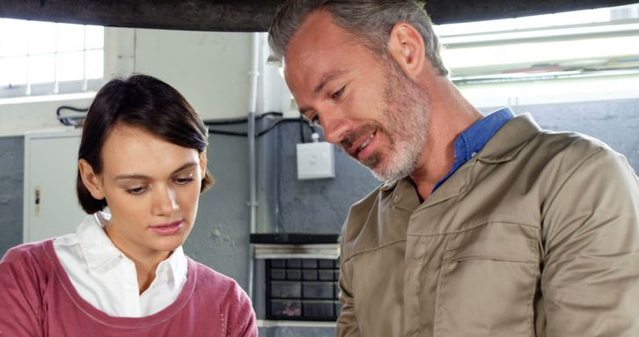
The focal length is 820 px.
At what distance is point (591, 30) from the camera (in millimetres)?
2636

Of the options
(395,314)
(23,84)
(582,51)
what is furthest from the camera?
(23,84)

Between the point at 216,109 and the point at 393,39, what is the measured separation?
8.49 ft

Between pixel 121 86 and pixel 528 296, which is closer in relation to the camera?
pixel 528 296

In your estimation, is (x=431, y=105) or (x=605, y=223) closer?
(x=605, y=223)

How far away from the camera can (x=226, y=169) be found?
3.88 meters

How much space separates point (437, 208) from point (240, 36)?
2792 mm

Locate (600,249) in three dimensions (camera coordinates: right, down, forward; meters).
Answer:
(0.38, 0.11, 1.13)

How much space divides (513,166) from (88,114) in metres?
0.83

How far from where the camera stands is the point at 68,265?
4.89ft

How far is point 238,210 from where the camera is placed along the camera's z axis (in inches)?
150

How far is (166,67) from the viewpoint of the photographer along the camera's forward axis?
4.04m

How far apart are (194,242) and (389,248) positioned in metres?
2.55

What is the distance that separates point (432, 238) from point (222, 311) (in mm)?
491

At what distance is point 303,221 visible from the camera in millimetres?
3769

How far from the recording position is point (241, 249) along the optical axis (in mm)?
3785

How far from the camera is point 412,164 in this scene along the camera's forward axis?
1408mm

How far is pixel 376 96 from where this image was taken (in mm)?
1384

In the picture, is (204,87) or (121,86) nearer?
(121,86)

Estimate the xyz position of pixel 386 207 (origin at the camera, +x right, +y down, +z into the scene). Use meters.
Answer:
(0.12, 0.07, 1.52)

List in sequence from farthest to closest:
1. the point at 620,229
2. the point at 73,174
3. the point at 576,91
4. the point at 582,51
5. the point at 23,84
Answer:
the point at 23,84
the point at 73,174
the point at 576,91
the point at 582,51
the point at 620,229

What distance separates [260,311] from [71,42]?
2111 millimetres

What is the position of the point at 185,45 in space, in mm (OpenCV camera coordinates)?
(-663, -609, 4025)
